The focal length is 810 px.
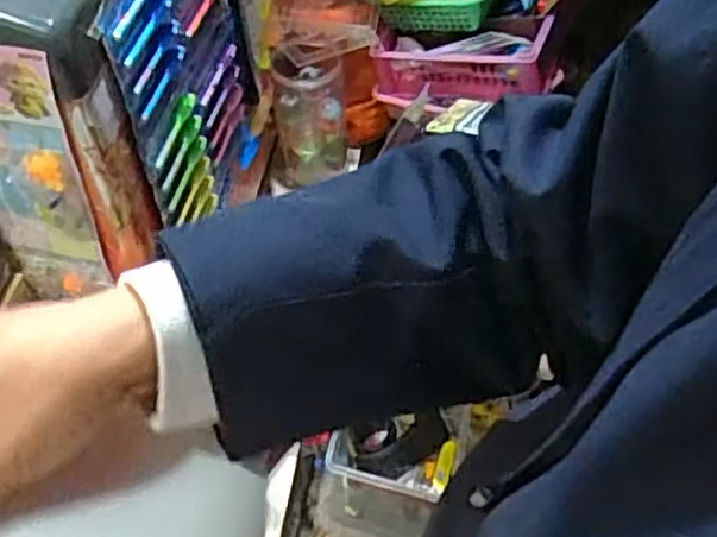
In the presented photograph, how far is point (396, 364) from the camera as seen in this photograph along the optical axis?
35.4cm

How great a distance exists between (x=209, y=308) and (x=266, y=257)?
0.100ft

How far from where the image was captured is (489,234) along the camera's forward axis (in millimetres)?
346

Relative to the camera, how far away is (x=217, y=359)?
319mm

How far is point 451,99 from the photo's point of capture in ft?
4.316

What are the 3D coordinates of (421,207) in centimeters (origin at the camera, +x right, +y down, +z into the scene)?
(2.6, -2.8, 35.1)

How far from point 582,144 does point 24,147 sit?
673mm

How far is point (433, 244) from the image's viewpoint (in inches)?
13.45

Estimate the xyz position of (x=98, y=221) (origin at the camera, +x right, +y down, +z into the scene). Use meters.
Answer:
(-0.296, -0.057, 0.909)

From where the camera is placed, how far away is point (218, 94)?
1.092 m

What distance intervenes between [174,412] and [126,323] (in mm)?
41

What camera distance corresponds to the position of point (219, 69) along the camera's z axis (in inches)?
42.49

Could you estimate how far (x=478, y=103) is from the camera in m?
1.294

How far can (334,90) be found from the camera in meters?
1.352

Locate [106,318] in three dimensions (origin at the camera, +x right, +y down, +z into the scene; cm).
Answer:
(-9.7, 1.7, 31.4)

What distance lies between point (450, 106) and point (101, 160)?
66.0 centimetres
